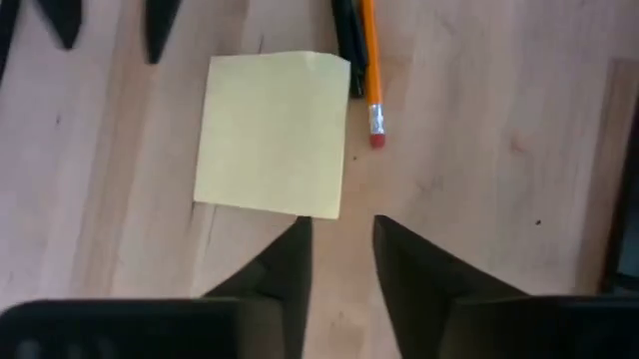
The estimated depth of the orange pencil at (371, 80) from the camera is 0.153 metres.
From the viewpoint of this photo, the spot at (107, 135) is 0.173 metres away.
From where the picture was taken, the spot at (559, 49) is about 0.147 metres away.
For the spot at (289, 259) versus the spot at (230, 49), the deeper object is the spot at (230, 49).
